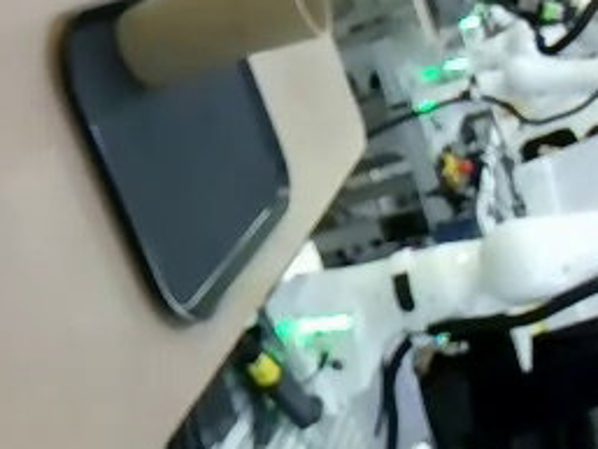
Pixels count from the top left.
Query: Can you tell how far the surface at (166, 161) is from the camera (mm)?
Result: approximately 696 mm
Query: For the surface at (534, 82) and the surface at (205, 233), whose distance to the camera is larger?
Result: the surface at (534, 82)
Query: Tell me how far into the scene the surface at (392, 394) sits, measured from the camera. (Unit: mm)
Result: approximately 1403 mm
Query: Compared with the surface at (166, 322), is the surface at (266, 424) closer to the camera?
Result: no
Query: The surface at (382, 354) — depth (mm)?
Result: approximately 1210 mm
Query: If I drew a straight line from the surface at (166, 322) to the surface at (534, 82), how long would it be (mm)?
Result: approximately 2117 mm
